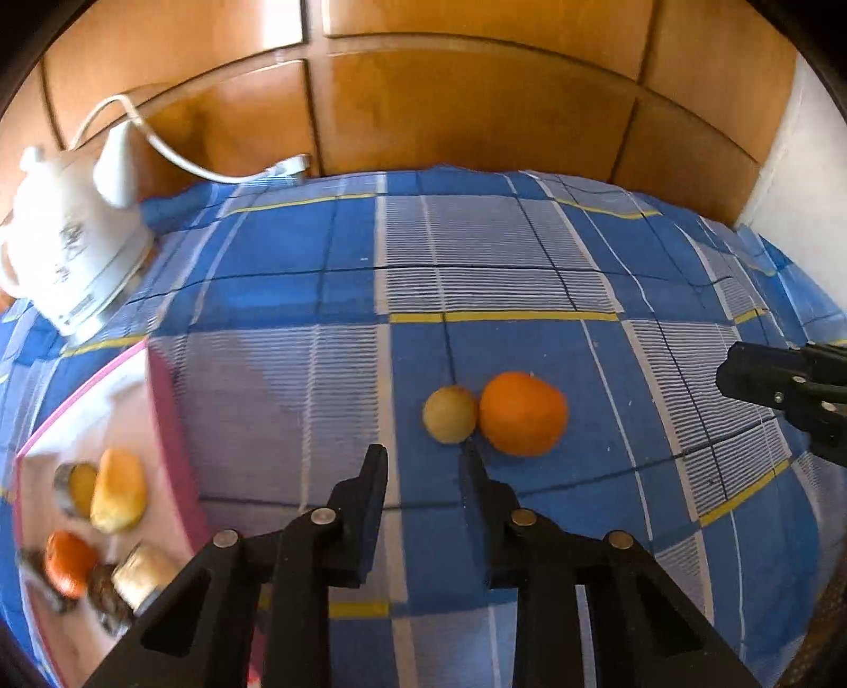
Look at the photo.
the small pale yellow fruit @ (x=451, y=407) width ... 0.024 meters
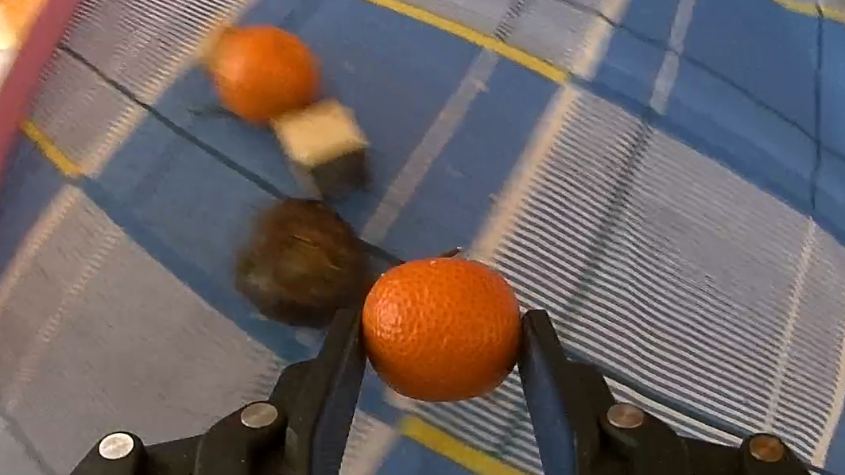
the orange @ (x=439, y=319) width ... 0.035 meters
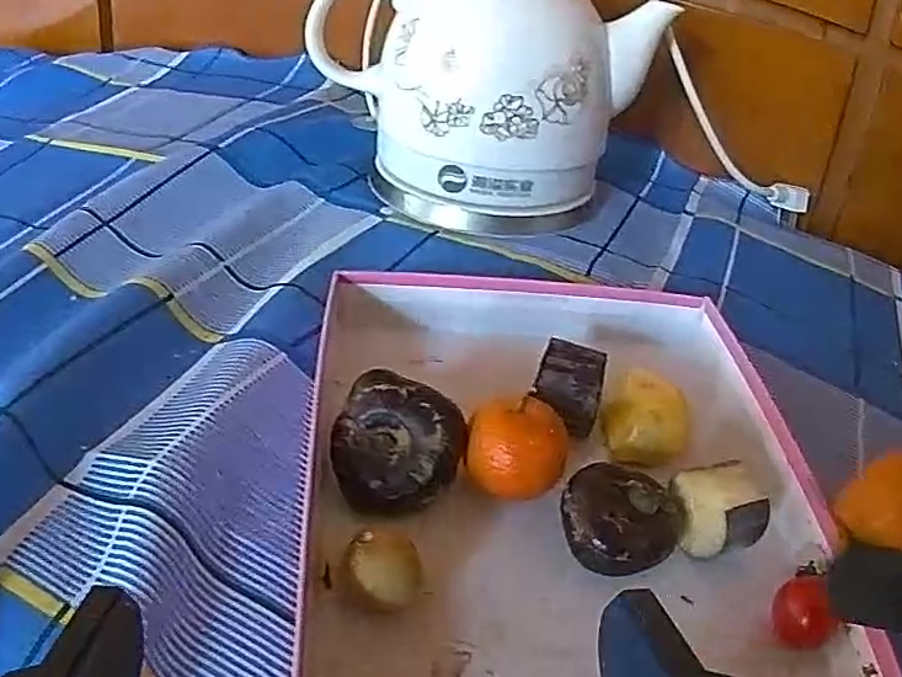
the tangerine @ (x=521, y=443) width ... 0.037 meters
